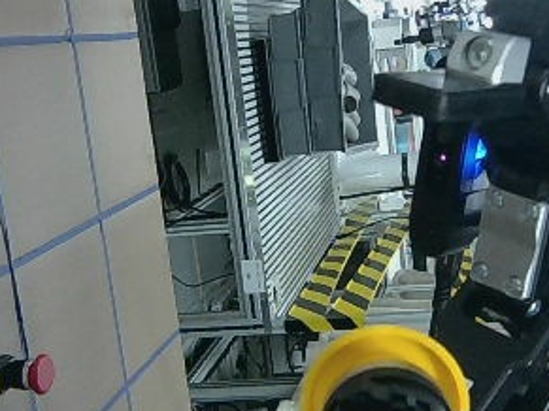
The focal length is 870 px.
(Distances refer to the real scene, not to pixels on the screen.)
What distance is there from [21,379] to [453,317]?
663 mm

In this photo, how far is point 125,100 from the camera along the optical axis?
131.3cm

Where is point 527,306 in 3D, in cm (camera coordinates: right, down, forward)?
(7.9, 3.2, 27.0)

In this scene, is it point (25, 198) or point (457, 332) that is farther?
point (25, 198)

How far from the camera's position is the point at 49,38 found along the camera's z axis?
109.1 centimetres

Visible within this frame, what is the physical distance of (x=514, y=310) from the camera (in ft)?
0.895

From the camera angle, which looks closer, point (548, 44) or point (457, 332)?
point (548, 44)

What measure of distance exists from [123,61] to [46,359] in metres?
0.581

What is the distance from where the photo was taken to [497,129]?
0.886ft

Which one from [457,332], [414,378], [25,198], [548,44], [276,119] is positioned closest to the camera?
[414,378]

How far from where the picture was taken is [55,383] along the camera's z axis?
1051 mm

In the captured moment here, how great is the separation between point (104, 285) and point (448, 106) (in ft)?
3.244

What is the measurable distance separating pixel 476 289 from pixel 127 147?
1.070m

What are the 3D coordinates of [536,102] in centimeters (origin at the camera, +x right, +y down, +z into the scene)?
(7.7, -3.0, 25.1)

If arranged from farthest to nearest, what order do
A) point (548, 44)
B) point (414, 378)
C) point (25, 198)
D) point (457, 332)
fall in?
point (25, 198), point (457, 332), point (548, 44), point (414, 378)

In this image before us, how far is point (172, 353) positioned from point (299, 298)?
0.986 metres

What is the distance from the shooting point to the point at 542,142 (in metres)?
0.258

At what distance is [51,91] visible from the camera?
3.563 feet

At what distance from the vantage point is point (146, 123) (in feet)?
4.541

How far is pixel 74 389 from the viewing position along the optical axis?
3.585ft

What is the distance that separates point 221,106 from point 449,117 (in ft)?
5.500

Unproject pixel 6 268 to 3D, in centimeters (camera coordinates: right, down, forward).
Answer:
(-28.6, 6.7, 95.9)
